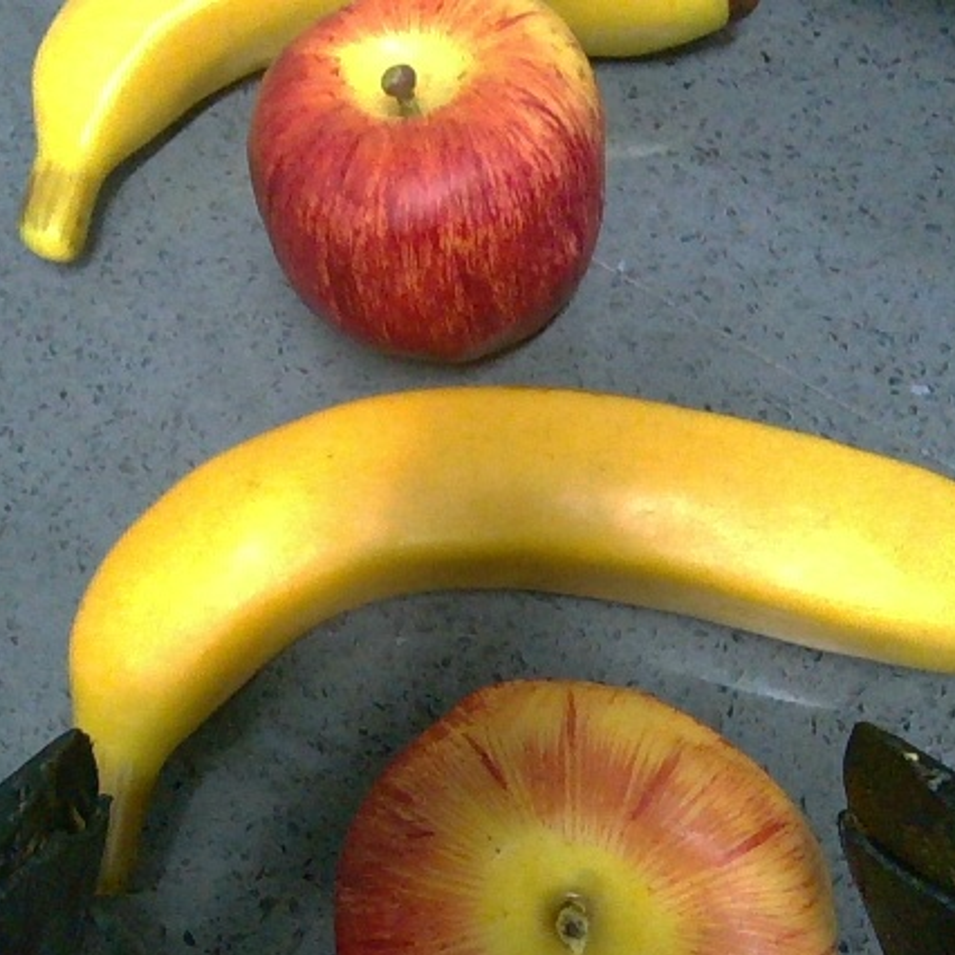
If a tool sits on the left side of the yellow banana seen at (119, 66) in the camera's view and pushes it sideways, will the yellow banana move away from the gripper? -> No.
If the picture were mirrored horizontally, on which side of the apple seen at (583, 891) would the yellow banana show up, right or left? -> Right.
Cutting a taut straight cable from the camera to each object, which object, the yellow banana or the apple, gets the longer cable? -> The yellow banana.
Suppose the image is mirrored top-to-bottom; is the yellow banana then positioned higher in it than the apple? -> No.
